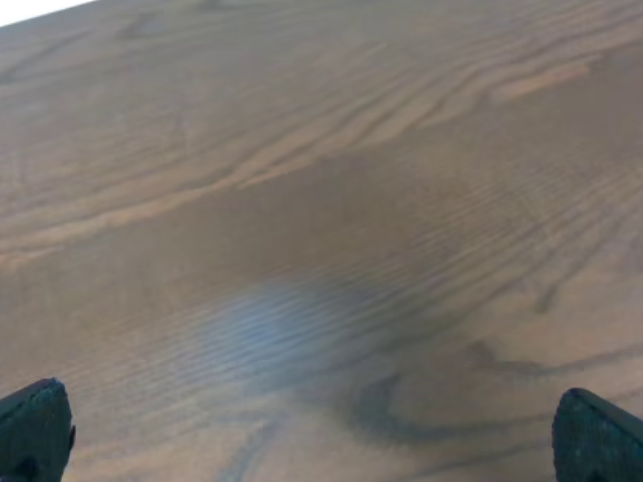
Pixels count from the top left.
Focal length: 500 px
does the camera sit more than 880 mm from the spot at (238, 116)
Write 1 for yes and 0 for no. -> 0
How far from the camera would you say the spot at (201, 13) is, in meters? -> Roughly 0.538 m.
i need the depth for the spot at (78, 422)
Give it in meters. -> The depth is 0.295 m.
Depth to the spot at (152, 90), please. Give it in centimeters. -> The depth is 46.8 cm.
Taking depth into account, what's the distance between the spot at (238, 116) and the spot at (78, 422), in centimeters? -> About 27.2 cm apart.
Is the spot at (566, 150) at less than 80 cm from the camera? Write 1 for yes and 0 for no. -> 1
